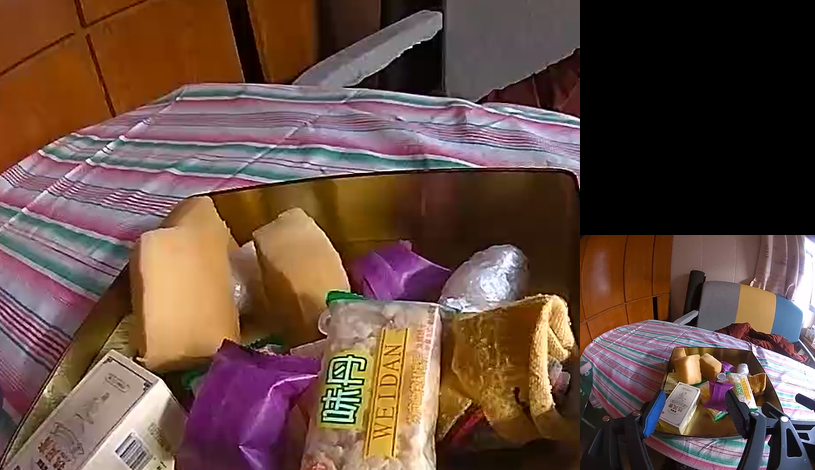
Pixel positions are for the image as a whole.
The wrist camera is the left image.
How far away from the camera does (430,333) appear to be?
213 mm

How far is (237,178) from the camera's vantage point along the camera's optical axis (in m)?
0.530

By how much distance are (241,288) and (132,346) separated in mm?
75

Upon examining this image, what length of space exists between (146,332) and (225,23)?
44.31 inches

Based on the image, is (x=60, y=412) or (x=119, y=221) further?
(x=119, y=221)

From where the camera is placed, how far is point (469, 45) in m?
1.013

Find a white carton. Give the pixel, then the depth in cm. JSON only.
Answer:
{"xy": [93, 464], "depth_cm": 21.2}

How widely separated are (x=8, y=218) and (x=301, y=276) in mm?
582

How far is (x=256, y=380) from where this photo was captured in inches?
8.42

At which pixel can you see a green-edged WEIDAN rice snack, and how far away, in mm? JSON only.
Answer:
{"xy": [373, 412], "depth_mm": 193}

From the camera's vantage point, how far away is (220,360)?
0.233 metres

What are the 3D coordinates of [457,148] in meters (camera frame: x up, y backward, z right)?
(0.080, -0.460, 0.145)

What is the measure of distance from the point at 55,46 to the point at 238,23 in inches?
19.65

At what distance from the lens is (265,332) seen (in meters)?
0.318

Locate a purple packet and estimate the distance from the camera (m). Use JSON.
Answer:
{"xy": [245, 412], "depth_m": 0.205}

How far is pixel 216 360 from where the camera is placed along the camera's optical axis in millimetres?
234

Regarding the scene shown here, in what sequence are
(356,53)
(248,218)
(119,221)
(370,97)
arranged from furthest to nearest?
(356,53)
(370,97)
(119,221)
(248,218)

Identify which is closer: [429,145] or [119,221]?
[429,145]

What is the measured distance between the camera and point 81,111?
1011mm

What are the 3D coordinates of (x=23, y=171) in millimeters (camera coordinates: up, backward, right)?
(120, -830, -457)
